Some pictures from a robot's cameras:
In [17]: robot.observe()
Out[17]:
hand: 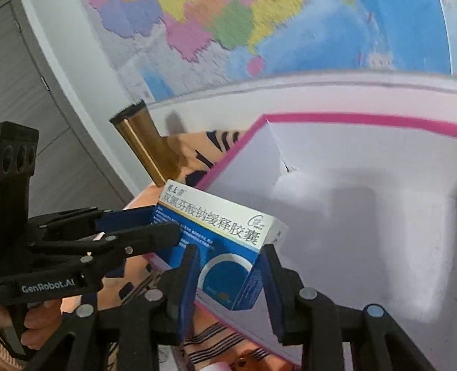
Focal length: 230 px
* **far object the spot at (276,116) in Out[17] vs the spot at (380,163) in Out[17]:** The spot at (276,116) in Out[17].
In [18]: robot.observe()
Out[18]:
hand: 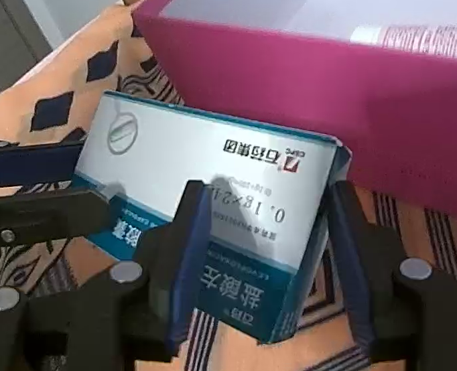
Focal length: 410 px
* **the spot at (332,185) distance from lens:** 4.6 inches.
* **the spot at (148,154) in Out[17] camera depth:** 18.7 inches.
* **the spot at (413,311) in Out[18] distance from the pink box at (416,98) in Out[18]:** 3.7 inches.
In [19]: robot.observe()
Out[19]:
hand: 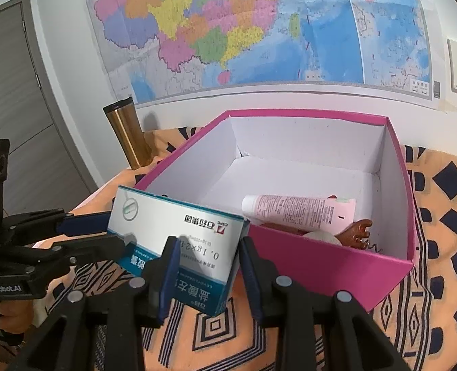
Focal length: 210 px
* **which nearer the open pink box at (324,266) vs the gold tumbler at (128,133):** The open pink box.
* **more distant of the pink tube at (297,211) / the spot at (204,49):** The spot at (204,49).
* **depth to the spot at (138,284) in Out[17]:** 12.4 inches.
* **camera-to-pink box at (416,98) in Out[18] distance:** 5.5 inches.
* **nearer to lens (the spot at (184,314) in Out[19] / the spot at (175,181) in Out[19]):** The spot at (184,314) in Out[19].
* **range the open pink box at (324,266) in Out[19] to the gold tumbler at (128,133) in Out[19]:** 20.3 inches.
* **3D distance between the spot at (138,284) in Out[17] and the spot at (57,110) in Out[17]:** 50.2 inches.
